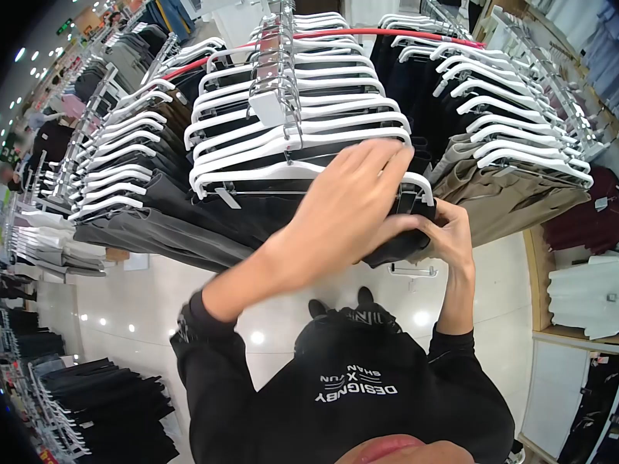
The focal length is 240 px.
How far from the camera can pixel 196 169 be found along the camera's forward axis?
337 mm

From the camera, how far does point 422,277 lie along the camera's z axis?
1507 millimetres

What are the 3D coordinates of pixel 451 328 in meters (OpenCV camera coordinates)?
(0.266, 0.184, 0.364)

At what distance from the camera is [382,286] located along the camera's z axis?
1.54 meters

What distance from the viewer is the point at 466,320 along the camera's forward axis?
0.35 meters

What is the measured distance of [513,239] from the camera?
4.263 feet

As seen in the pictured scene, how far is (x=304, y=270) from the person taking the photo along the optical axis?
7.91 inches

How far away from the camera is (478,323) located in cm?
151.6

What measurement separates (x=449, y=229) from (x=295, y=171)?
0.23 meters

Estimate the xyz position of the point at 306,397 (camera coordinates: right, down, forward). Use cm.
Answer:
(-0.9, 21.3, 25.3)

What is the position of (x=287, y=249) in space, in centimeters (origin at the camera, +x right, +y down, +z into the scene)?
(-1.9, 1.5, 20.6)

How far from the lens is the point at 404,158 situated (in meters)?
0.21

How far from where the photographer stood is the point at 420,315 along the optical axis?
155.9 cm
